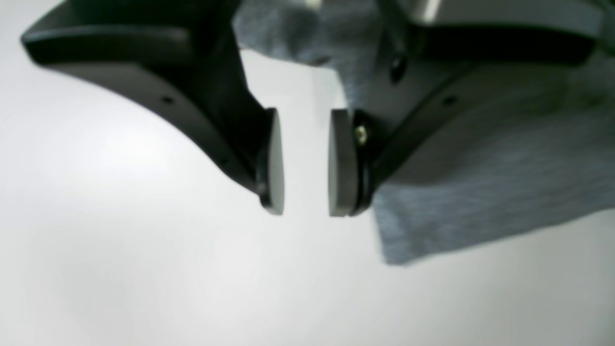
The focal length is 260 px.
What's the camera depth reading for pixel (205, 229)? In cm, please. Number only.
18.5

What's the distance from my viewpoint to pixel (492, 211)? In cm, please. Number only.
18.1

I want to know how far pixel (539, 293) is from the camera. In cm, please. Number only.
19.3

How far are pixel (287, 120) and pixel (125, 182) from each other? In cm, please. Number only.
12.1

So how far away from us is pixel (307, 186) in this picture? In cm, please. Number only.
18.2

